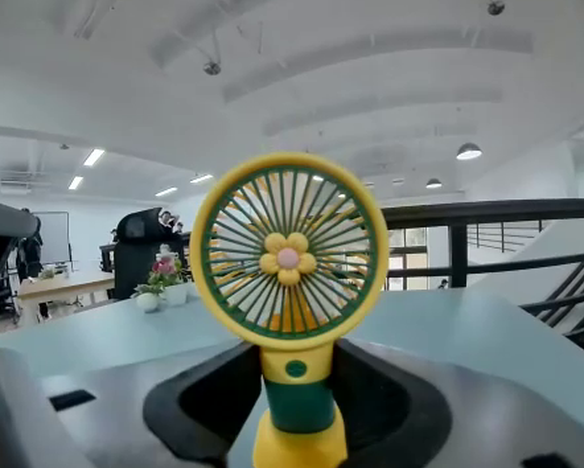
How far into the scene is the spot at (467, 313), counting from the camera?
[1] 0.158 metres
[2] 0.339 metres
[2]
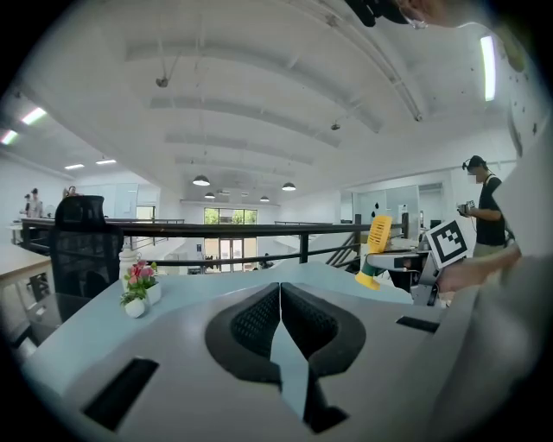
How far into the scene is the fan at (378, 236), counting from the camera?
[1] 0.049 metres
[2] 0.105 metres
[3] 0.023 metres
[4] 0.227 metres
[4]
